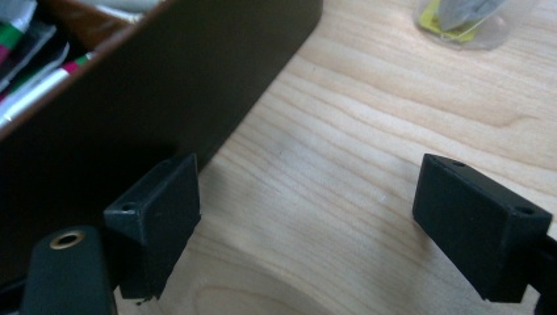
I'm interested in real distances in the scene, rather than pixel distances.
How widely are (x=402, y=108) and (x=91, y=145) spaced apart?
0.117 m

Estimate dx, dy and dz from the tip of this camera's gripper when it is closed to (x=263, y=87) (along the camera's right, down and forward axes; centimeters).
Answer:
(-1.5, -3.8, 1.8)

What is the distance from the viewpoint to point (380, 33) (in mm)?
151

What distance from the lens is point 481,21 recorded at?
14.8cm

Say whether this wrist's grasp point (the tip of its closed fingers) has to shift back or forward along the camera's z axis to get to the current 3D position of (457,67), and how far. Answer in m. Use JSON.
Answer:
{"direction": "forward", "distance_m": 0.024}

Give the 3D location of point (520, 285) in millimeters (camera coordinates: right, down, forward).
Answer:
(52, 27, 61)

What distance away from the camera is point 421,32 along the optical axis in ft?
0.491

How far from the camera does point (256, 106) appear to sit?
0.425 feet

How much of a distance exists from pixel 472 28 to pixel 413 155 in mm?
80

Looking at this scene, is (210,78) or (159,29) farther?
(210,78)

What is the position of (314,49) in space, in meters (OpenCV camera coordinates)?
(0.019, -0.056, 0.147)

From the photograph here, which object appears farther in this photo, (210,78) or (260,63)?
(260,63)

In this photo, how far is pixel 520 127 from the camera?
119 mm

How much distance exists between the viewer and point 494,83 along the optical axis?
0.131 metres

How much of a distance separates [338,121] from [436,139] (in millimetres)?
41

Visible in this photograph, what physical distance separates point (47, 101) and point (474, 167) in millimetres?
134

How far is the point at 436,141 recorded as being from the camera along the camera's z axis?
11.7 cm

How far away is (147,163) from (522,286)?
9.3 cm

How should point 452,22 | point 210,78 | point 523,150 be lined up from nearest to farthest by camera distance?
point 210,78 < point 523,150 < point 452,22

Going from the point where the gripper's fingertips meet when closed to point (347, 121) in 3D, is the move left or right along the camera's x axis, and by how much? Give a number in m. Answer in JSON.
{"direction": "right", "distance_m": 0.021}

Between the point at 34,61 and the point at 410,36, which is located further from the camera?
the point at 410,36

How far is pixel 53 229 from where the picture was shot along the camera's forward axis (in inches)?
2.52

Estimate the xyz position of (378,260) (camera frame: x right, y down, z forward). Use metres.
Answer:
(0.034, 0.035, 0.096)

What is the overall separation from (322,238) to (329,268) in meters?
0.010

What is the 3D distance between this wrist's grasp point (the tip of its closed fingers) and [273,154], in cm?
1.4

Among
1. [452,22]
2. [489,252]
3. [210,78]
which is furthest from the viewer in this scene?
[452,22]

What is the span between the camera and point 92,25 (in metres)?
0.094
